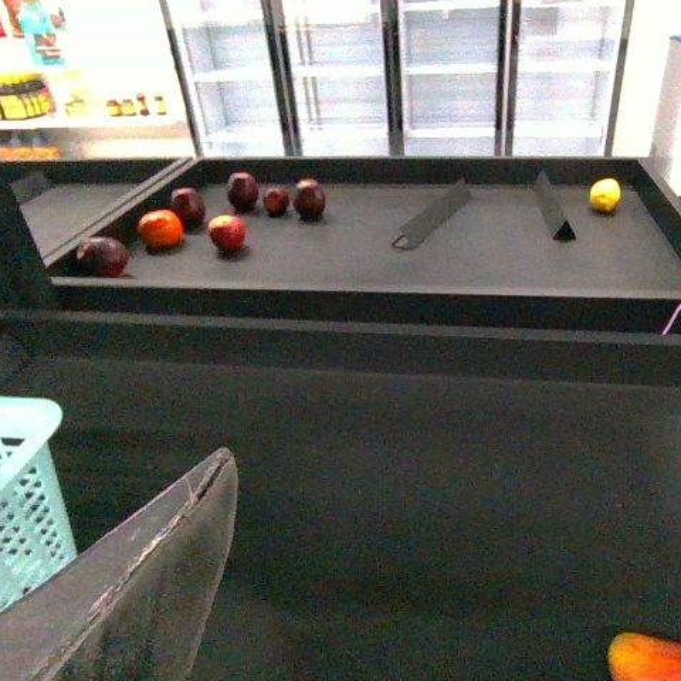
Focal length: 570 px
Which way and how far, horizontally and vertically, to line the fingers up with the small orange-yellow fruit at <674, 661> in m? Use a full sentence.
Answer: Before approaching the small orange-yellow fruit at <674, 661>, the arm must first move 0.187 meters right and 0.356 meters down.
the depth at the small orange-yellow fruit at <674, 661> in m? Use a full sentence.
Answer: The depth of the small orange-yellow fruit at <674, 661> is 0.431 meters.
